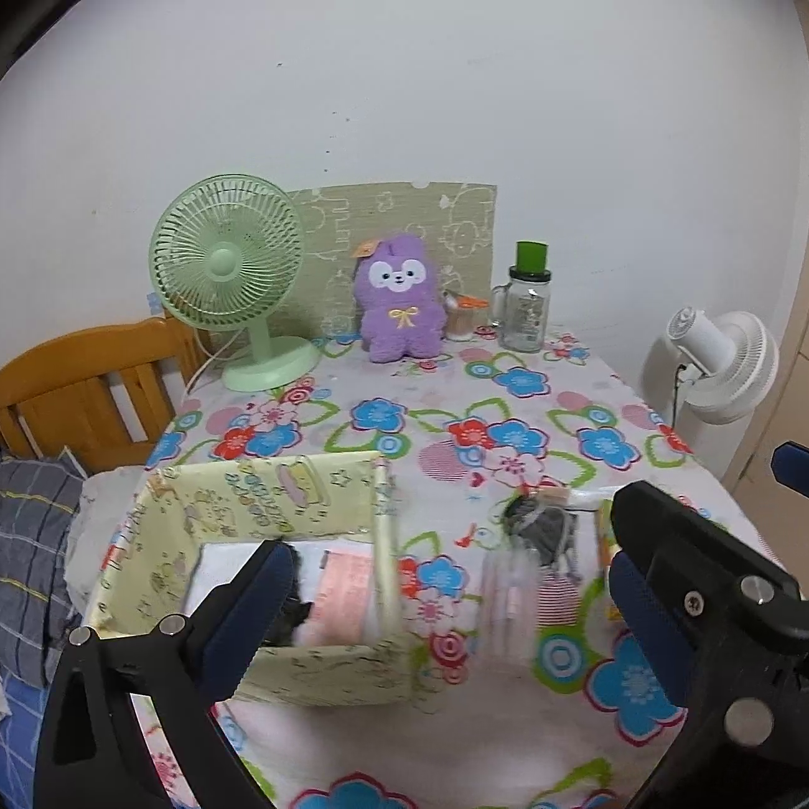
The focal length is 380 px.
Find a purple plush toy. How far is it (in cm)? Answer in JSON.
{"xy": [402, 298], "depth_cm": 57.3}
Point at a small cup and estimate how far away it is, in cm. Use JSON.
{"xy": [460, 318], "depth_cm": 65.1}
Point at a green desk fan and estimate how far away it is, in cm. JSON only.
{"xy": [231, 275], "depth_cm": 38.9}
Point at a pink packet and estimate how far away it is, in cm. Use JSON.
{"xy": [342, 598], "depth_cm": 26.0}
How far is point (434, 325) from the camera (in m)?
0.603
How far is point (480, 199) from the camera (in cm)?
60.2
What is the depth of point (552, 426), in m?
0.472
